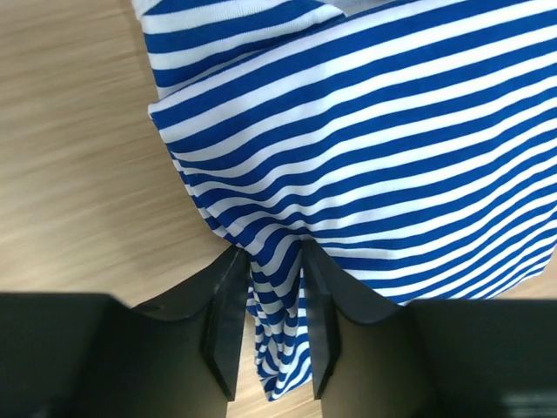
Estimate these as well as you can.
In this image, the depth of the spot at pixel (531, 148) is roughly 16.2 centimeters.
From the lens, the spot at pixel (197, 97) is about 10.8 centimeters away.
Between the spot at pixel (513, 270) and the spot at pixel (516, 137), the object deeper in the scene is the spot at pixel (513, 270).
The estimated distance from the spot at pixel (513, 270) to the spot at pixel (516, 137) is 9.7 centimeters.
The depth of the spot at pixel (130, 95) is 11.6 centimeters.
